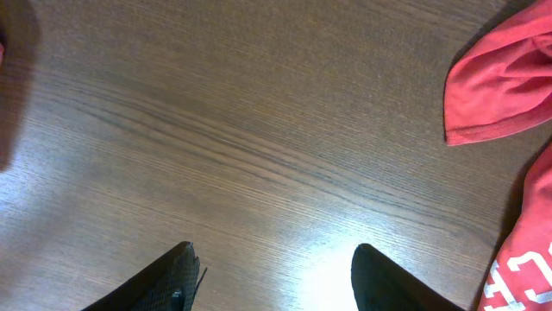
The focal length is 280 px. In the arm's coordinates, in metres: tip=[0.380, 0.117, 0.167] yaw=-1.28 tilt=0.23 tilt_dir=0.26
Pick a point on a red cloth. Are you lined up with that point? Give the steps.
Red cloth: pixel (498, 81)
Where the gripper would land: (273, 155)
Gap right in the image ≈ 0.196 m
Gap up in the image ≈ 0.070 m
Image right, in the arm's axes = (cos(yaw), sin(yaw)) = (cos(-1.28), sin(-1.28)) = (0.287, -0.958)
Image up, in the arm's axes = (-sin(yaw), cos(yaw)) = (0.958, 0.287)
Move = gap right × image right + gap up × image up = 0.196 × (0.287, -0.958) + 0.070 × (0.958, 0.287) = (0.123, -0.168) m
Target = tip + move = (0.380, 0.117) + (0.123, -0.168) = (0.503, -0.051) m
Length of the move = √(0.123² + (-0.168)²) = 0.208 m
Lined up (within 0.02 m)? 0.208 ≥ 0.02, so no
